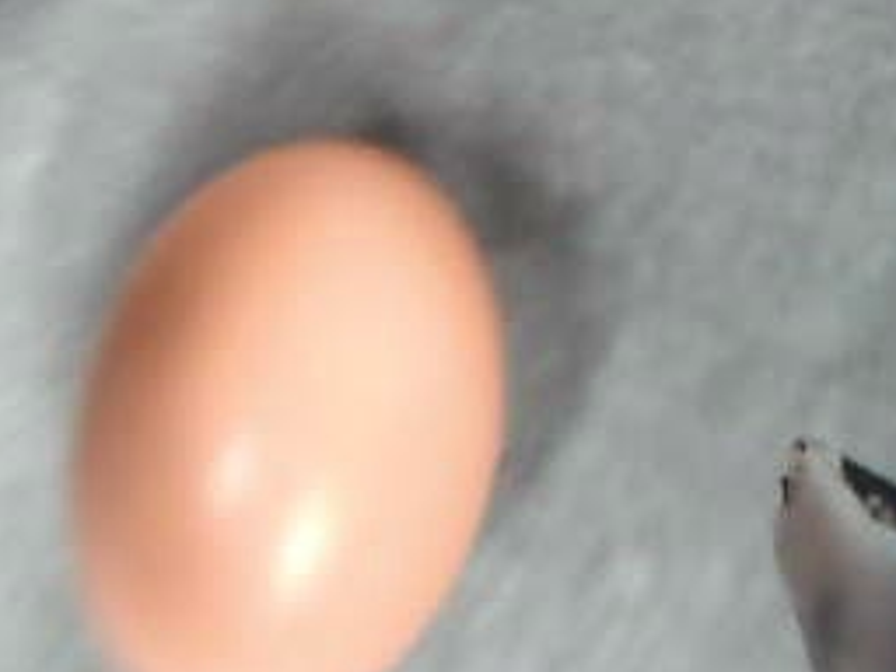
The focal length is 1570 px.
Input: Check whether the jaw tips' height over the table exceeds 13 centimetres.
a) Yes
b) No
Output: b)
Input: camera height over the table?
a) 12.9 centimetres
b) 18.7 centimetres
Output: b)
